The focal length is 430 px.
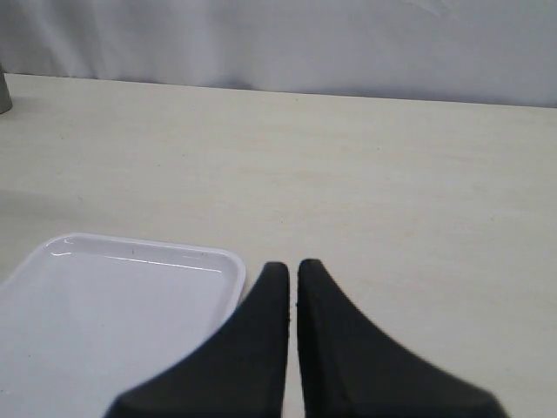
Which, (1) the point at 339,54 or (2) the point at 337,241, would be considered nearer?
(2) the point at 337,241

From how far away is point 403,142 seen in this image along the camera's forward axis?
57.8 cm

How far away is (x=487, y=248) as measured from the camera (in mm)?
404

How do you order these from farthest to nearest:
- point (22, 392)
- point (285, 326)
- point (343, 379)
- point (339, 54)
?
point (339, 54) > point (22, 392) > point (285, 326) > point (343, 379)

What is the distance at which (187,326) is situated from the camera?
33.7cm

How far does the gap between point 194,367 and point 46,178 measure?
518 mm

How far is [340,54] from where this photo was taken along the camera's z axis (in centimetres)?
68.8

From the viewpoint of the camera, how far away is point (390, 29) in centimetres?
65.4

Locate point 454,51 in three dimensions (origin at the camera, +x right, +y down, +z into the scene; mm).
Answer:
(269, -214, 656)

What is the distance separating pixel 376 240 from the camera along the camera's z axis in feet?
1.361

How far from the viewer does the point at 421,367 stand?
65 millimetres

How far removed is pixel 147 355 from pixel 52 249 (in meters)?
0.156

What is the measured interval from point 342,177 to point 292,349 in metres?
0.236

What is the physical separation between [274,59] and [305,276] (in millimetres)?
652

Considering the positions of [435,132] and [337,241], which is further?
[435,132]

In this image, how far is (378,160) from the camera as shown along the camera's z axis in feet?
1.769

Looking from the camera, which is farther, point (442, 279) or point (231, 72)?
point (231, 72)

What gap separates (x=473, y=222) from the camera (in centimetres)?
43.6

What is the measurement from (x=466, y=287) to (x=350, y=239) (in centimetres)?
10.9

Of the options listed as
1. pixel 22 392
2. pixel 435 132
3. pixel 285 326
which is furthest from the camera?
pixel 435 132

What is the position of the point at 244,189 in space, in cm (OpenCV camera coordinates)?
(-3.8, -0.4, 49.0)

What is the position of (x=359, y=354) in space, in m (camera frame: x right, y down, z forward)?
(0.013, 0.026, 0.069)

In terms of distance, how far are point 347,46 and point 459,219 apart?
359 millimetres
